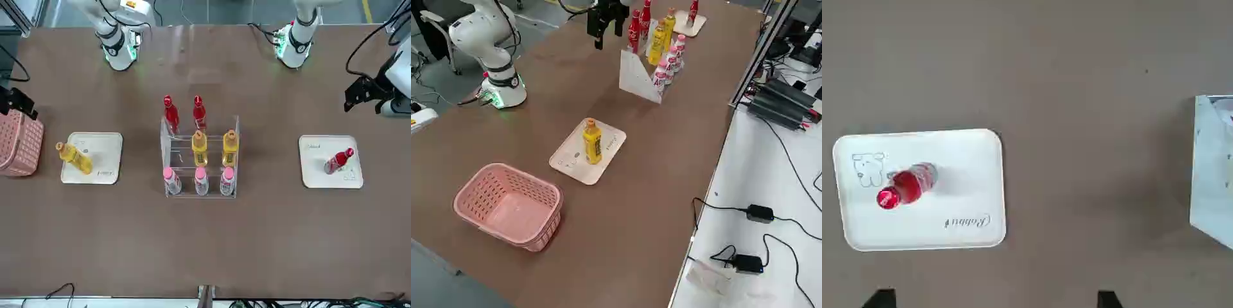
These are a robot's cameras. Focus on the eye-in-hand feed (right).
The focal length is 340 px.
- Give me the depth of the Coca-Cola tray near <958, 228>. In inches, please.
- ~25.6 in.
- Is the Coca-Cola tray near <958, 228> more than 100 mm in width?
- Yes.
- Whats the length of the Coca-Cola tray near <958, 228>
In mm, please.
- ~313 mm.
